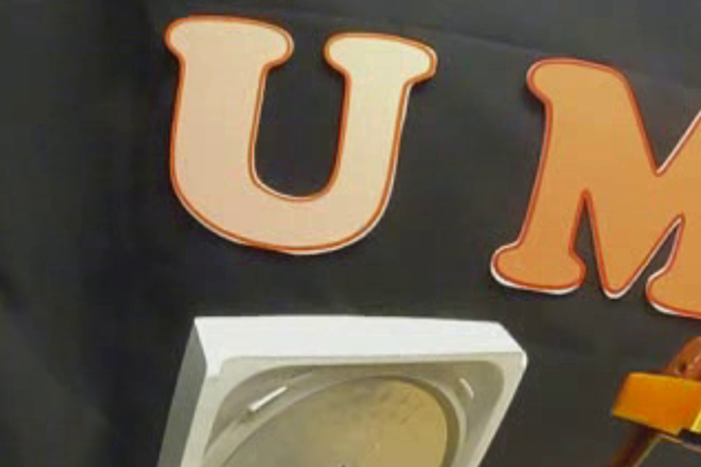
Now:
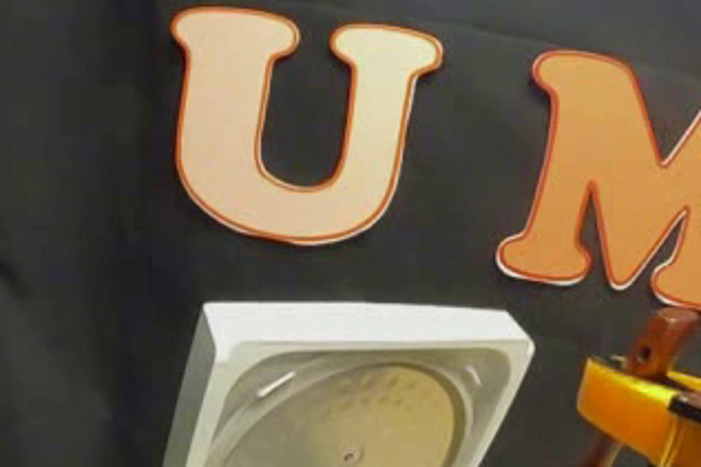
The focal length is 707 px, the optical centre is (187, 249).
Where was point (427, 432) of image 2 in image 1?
[420, 446]
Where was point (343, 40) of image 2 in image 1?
[337, 49]
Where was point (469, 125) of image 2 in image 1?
[464, 133]
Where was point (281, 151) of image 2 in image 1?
[275, 161]
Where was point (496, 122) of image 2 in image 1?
[490, 130]
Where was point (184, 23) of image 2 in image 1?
[178, 32]
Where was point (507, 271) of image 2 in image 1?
[502, 280]
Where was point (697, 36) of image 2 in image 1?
[692, 43]
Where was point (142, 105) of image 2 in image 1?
[136, 114]
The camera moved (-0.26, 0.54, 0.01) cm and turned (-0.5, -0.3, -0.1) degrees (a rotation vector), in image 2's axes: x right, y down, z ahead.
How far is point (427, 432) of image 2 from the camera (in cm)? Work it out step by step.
Match in image 1: (420, 446)
Lens distortion: too large to triangulate
Depth ≈ 39.7 cm
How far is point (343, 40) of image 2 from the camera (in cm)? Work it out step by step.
Match in image 1: (337, 49)
Lens distortion: too large to triangulate
Depth ≈ 74.3 cm
